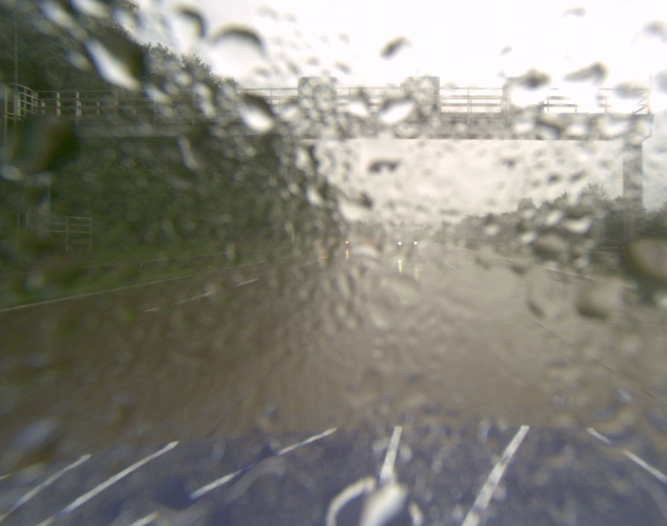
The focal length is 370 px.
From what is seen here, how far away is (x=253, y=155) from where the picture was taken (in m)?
60.5

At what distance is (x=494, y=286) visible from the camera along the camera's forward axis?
10422 millimetres

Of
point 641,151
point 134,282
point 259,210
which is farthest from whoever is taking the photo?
point 259,210

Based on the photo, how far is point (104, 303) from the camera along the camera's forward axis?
37.6ft

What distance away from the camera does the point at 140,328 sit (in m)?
8.02

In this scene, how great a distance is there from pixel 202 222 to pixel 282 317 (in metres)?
23.4

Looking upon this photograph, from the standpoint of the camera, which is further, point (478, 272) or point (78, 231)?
point (78, 231)

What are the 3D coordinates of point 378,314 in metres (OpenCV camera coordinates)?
(1.02, 1.05, 7.73)

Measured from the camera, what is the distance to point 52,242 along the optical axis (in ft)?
56.6

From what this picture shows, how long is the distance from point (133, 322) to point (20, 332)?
5.84ft

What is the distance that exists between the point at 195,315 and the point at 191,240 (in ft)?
70.0

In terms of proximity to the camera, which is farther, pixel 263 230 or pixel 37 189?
pixel 263 230

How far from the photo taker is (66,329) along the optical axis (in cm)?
843

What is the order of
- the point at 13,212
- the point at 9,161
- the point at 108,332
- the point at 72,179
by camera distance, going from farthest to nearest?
the point at 72,179 > the point at 9,161 > the point at 13,212 > the point at 108,332

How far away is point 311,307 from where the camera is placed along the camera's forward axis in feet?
30.5

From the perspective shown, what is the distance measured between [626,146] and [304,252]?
2953 cm

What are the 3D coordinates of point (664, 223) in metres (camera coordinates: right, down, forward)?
(39.94, -4.59, 38.47)

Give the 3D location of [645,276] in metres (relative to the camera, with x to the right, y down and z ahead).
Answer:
(9.44, 0.43, 9.84)

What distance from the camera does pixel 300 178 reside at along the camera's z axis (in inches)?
3109

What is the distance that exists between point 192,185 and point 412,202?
30.6 meters

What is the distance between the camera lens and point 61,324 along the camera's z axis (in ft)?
29.7

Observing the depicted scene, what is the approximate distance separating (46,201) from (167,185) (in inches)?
562
